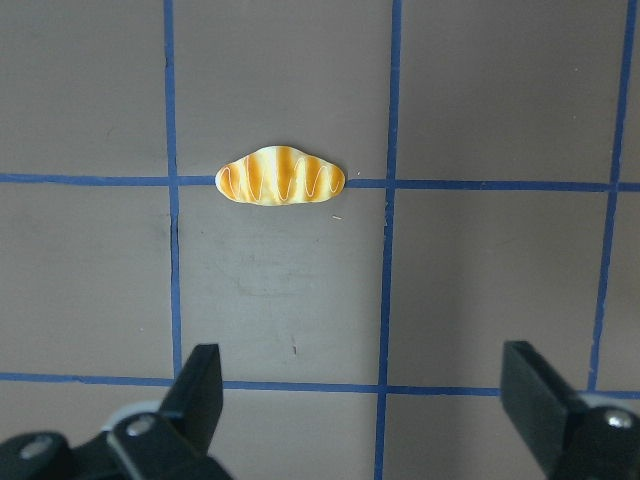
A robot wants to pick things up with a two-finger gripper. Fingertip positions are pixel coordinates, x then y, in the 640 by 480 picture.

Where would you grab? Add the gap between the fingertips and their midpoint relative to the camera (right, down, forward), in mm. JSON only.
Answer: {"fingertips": [[280, 137], [282, 213]], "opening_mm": 80, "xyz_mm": [-49, -65, 492]}

